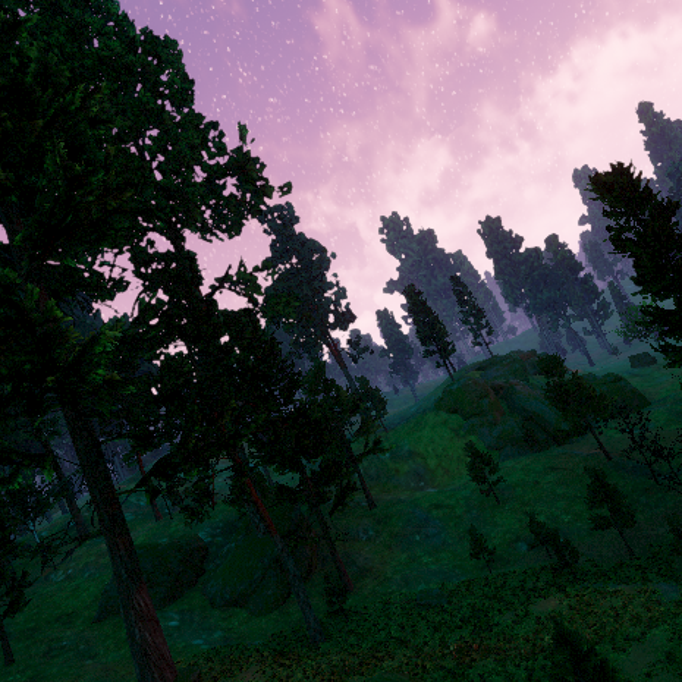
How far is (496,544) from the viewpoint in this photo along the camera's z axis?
38.8 metres

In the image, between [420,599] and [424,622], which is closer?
[424,622]

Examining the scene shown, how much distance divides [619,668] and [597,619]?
351 cm

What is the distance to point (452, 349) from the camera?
2656 inches

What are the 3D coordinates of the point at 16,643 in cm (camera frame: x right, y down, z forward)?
(-2479, 2327, 3850)

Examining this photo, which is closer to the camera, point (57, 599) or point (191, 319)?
point (191, 319)

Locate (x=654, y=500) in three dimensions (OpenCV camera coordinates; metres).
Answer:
(25.01, 12.72, 35.98)

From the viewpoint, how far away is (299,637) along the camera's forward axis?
1290 inches

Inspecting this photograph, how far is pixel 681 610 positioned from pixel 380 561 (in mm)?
22445

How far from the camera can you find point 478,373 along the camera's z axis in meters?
71.2

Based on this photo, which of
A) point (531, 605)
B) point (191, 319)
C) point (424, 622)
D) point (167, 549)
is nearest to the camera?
point (531, 605)

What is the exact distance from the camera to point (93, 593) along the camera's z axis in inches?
1727

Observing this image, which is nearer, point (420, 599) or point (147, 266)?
point (420, 599)

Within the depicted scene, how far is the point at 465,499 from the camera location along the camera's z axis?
45925mm

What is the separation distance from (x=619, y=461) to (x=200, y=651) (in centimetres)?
3855

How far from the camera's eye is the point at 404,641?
28466 mm

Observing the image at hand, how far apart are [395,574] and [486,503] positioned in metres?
12.0

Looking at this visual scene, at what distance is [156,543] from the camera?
43893 millimetres

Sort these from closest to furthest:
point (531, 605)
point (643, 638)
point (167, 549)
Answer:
1. point (643, 638)
2. point (531, 605)
3. point (167, 549)

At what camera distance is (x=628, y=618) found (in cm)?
2399

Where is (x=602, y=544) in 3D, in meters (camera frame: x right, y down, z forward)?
(19.30, 15.01, 33.67)

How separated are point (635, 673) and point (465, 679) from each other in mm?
7704

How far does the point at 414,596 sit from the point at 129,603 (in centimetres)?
1881
